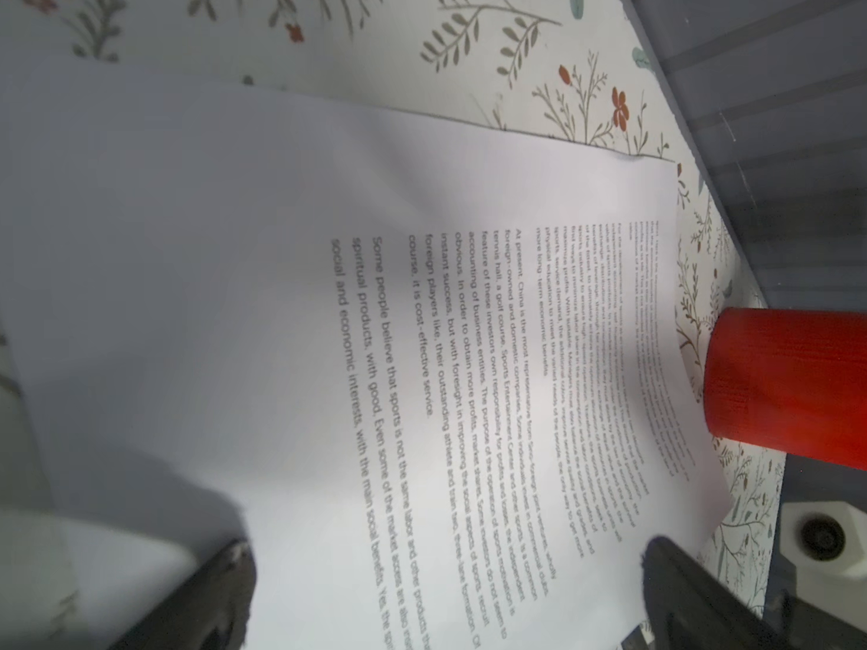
Left/right offset of the printed page @ <248, 287> with respect to the end effector?
4.6 centimetres left.
Before grasping, in my camera's picture, do I need to go up or down to point straight at the printed page @ <248, 287>?
Up.
The printed page @ <248, 287> is how far from the camera?
Approx. 9.3 centimetres.
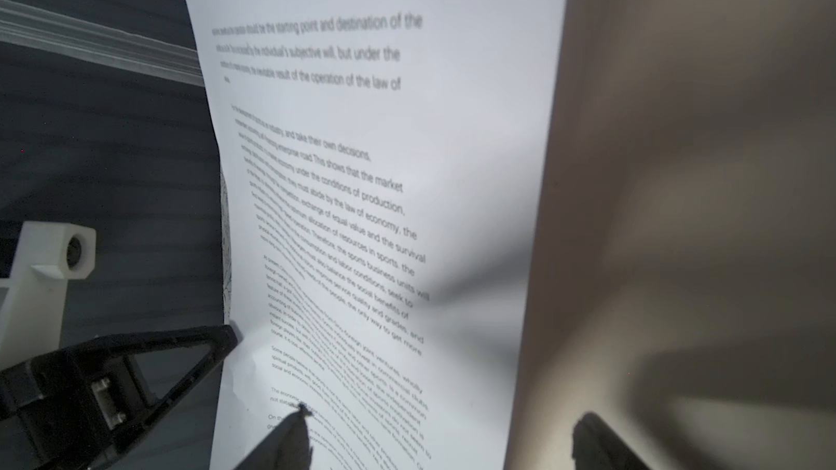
Left/right offset of the printed white sheet @ <383, 173> with respect to the end effector?
1.6 centimetres left.
Before grasping, in my camera's picture, do I need to go up or down to point straight at the printed white sheet @ <383, 173>?
Up.
The printed white sheet @ <383, 173> is how far from the camera?
Approx. 10.2 centimetres.
